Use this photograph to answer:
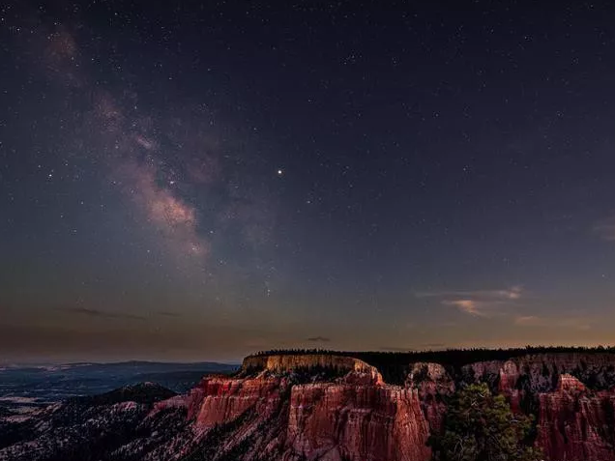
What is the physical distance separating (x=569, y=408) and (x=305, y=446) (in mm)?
48301

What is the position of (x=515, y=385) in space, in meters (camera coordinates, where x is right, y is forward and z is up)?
(41.09, 68.86, -30.69)

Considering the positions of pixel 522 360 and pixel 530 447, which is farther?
pixel 522 360

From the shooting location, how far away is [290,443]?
7457 cm

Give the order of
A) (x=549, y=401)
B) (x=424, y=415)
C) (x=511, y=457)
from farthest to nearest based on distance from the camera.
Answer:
(x=424, y=415), (x=549, y=401), (x=511, y=457)

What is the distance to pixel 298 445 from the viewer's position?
7344cm

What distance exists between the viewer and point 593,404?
181 feet

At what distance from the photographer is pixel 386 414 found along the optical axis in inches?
2633

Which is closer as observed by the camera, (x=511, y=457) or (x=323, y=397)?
(x=511, y=457)

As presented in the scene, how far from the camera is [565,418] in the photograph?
56659mm

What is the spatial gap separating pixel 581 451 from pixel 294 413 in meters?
51.8

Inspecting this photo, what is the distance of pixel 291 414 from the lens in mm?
78374

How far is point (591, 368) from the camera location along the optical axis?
210 feet

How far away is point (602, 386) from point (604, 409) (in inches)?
253

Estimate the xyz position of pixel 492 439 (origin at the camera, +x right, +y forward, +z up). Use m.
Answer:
(13.51, 25.44, -15.28)

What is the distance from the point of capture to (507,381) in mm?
69689

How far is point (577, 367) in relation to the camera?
216 feet

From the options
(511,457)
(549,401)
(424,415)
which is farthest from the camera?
(424,415)

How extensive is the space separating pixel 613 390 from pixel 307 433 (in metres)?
55.1

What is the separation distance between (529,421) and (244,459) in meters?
69.2

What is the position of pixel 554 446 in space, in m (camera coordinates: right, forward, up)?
(39.17, 54.86, -34.47)

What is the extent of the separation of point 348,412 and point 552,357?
42.1 metres

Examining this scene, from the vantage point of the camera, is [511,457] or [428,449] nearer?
[511,457]
